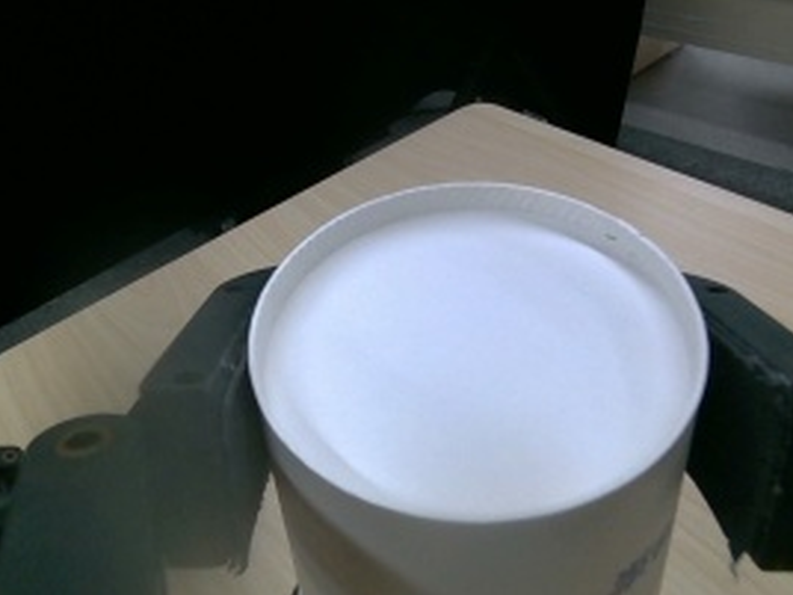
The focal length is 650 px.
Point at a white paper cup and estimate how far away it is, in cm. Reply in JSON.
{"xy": [477, 338], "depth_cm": 8.2}
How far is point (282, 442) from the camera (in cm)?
7.0
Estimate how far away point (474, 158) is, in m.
0.536
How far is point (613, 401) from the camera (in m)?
0.074
